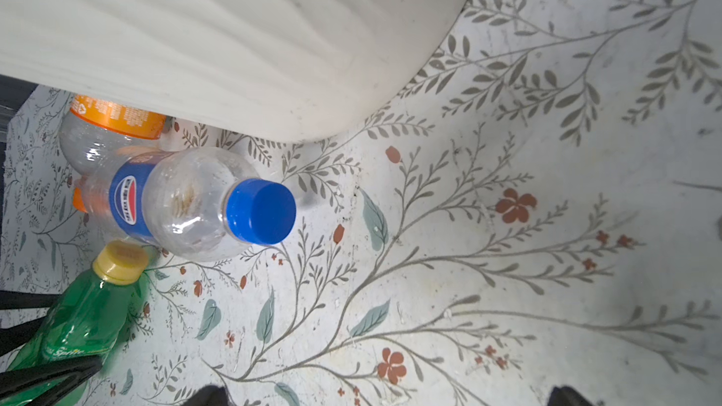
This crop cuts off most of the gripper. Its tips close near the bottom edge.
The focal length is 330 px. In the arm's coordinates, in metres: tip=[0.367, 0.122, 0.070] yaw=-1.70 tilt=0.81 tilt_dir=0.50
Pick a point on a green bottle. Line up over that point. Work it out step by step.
Green bottle: at (78, 326)
Going straight down, the gripper lands at: (456, 358)
Gap right in the picture ~ -0.274 m
Gap up in the picture ~ -0.001 m
Picture right, in the arm's axes = (cos(yaw), sin(yaw)) = (cos(-1.70), sin(-1.70)) = (-0.129, -0.992)
Picture up, in the arm's axes = (-sin(yaw), cos(yaw)) = (0.992, -0.129)
Move = gap right * picture right + gap up * picture up = -0.274 * (-0.129, -0.992) + (-0.001) * (0.992, -0.129) = (0.034, 0.272) m
Goal = tip + move = (0.367, 0.122) + (0.034, 0.272) = (0.401, 0.394) m
Length of the move = sqrt(0.034**2 + 0.272**2) = 0.274 m
Lined up to begin with (within 0.02 m)? 0.274 >= 0.02, so no
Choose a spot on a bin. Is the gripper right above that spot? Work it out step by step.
Bin: at (238, 27)
Going straight down, the gripper lands at: (456, 358)
Gap right in the picture ~ -0.032 m
Gap up in the picture ~ 0.103 m
Picture right, in the arm's axes = (cos(yaw), sin(yaw)) = (cos(-1.70), sin(-1.70)) = (-0.129, -0.992)
Picture up, in the arm's axes = (-sin(yaw), cos(yaw)) = (0.992, -0.129)
Move = gap right * picture right + gap up * picture up = -0.032 * (-0.129, -0.992) + 0.103 * (0.992, -0.129) = (0.106, 0.018) m
Goal = tip + move = (0.367, 0.122) + (0.106, 0.018) = (0.473, 0.140) m
Length of the move = sqrt(0.106**2 + 0.018**2) = 0.108 m
Lined up (within 0.02 m)? 0.108 >= 0.02, so no
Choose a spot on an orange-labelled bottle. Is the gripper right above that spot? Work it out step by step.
Orange-labelled bottle: at (108, 125)
Going straight down, the gripper lands at: (456, 358)
Gap right in the picture ~ -0.239 m
Gap up in the picture ~ 0.134 m
Picture right, in the arm's axes = (cos(yaw), sin(yaw)) = (cos(-1.70), sin(-1.70)) = (-0.129, -0.992)
Picture up, in the arm's axes = (-sin(yaw), cos(yaw)) = (0.992, -0.129)
Move = gap right * picture right + gap up * picture up = -0.239 * (-0.129, -0.992) + 0.134 * (0.992, -0.129) = (0.164, 0.220) m
Goal = tip + move = (0.367, 0.122) + (0.164, 0.220) = (0.531, 0.342) m
Length of the move = sqrt(0.164**2 + 0.220**2) = 0.274 m
Lined up (within 0.02 m)? 0.274 >= 0.02, so no
